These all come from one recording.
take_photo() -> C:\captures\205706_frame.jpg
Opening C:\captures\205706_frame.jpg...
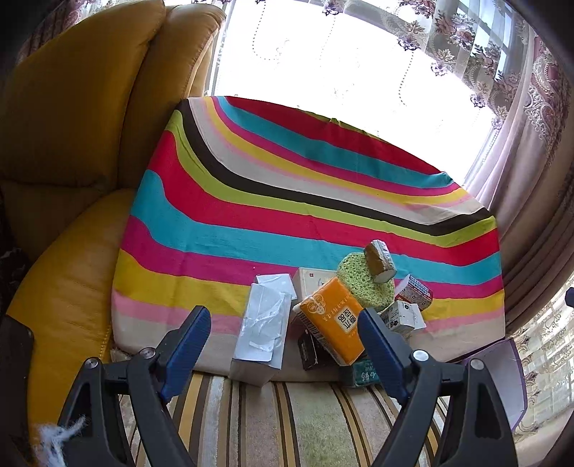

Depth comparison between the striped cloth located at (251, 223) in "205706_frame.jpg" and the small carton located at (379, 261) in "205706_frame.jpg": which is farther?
The striped cloth
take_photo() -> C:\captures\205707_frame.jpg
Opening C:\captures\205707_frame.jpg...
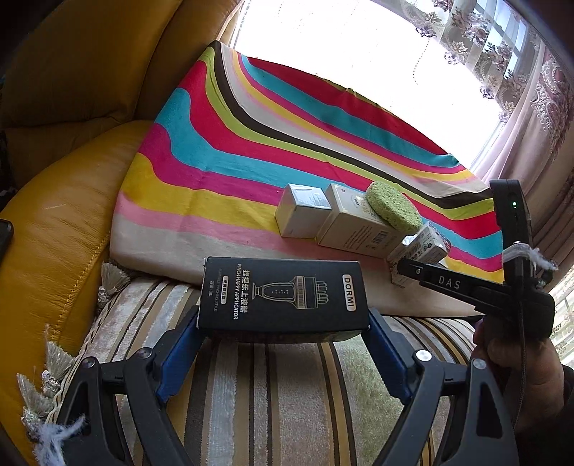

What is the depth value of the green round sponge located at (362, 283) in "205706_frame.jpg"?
23.1 centimetres
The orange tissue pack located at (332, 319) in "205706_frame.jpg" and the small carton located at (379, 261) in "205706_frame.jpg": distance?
9.2 centimetres
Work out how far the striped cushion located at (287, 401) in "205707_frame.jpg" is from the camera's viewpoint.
9.6 centimetres
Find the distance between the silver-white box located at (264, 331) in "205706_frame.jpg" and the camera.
14.6 centimetres
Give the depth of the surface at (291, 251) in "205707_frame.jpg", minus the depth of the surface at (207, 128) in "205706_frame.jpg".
-16.0 centimetres
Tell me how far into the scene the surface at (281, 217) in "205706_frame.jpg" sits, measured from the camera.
38.8 centimetres
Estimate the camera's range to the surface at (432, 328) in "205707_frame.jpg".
19.4 centimetres
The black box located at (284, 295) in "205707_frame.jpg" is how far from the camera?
10.2 centimetres
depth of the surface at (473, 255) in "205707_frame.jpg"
40.2 centimetres
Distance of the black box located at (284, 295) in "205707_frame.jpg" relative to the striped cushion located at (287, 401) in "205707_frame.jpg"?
5.9 centimetres
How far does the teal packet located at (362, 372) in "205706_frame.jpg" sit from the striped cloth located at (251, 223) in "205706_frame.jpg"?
27.1 centimetres
